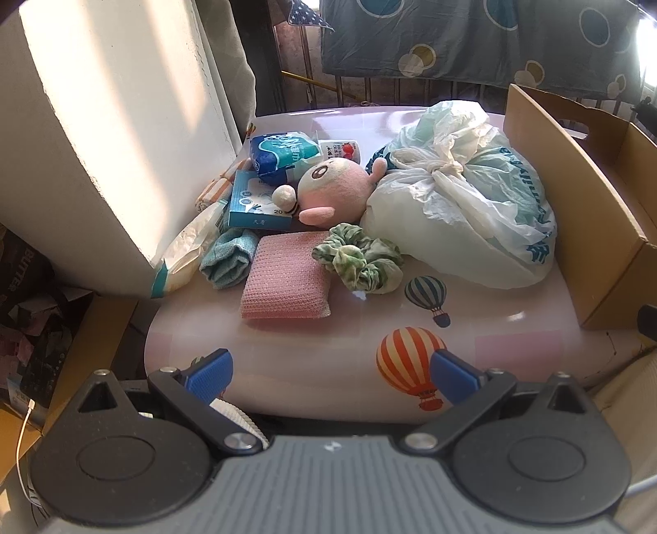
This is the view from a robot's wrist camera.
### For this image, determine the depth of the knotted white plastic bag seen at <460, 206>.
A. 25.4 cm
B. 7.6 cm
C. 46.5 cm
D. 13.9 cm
A

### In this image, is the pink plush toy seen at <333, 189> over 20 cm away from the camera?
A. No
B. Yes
B

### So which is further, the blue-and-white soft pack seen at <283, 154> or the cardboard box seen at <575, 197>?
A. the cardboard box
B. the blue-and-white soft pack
B

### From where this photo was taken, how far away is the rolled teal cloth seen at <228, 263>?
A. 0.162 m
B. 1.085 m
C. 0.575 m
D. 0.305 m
D

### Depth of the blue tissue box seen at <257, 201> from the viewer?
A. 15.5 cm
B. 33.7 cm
B

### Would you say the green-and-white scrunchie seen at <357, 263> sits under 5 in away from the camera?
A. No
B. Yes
A

